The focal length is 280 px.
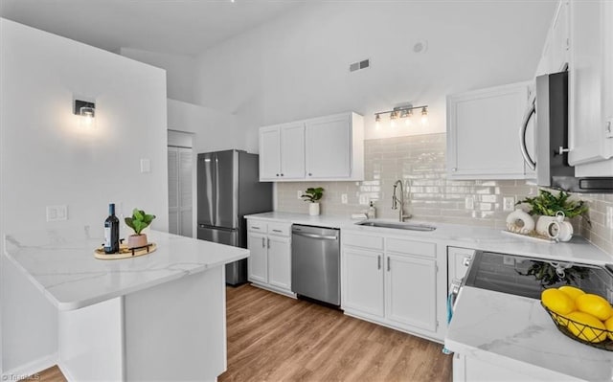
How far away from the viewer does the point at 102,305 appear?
1.53 metres

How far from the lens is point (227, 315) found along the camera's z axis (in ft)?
9.81

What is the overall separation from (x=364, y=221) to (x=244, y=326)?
1.66m

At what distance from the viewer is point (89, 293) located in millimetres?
1157

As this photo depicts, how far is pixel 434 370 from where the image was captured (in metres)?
2.09

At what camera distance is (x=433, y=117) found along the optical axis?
3053 millimetres

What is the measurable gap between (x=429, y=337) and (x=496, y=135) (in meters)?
1.82

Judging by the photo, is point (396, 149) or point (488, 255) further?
point (396, 149)

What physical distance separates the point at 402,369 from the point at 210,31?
5040 mm

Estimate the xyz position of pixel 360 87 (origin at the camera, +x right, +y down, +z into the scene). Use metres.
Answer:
(0.68, -1.29, 3.56)

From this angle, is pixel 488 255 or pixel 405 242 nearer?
pixel 488 255

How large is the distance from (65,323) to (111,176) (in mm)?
1203

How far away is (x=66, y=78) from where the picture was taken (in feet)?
7.60

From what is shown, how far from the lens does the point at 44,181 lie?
7.20 feet

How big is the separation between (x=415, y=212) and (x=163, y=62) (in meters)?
4.65

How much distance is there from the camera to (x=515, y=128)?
2.32 meters

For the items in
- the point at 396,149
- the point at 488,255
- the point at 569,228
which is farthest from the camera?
the point at 396,149

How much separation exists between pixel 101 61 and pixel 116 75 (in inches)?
5.6

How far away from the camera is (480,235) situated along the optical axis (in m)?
2.38

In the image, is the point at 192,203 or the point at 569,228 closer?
the point at 569,228

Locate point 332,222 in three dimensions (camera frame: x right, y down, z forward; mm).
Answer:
(294, 353, 3184)

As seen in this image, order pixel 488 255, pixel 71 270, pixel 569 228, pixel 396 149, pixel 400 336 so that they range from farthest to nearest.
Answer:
pixel 396 149 > pixel 400 336 > pixel 569 228 > pixel 488 255 > pixel 71 270

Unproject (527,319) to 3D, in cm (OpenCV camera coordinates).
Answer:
(72, 42, 93)
